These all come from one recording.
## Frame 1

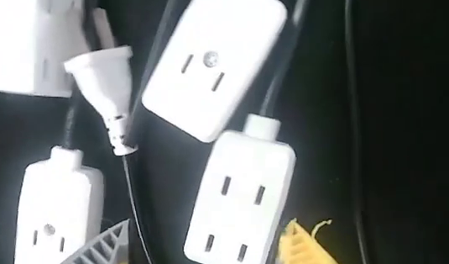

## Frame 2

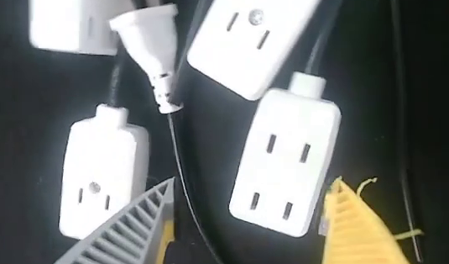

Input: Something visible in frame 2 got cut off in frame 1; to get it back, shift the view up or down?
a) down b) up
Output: a
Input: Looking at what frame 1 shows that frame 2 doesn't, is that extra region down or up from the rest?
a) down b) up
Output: b
